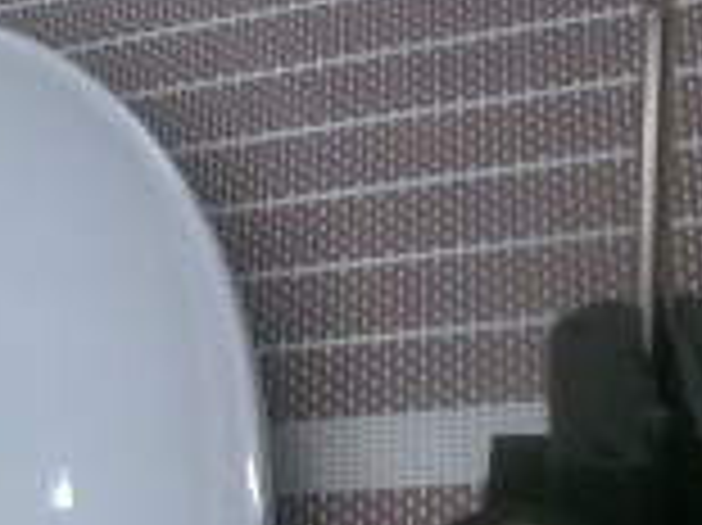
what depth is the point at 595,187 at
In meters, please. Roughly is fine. 0.15 meters
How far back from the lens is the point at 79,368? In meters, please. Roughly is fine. 0.16 meters
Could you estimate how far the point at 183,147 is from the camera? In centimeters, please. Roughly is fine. 18 centimeters
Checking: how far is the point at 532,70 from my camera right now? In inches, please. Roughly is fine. 6 inches
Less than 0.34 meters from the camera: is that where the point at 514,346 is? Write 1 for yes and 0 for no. 1
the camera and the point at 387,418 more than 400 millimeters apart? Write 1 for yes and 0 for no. 0
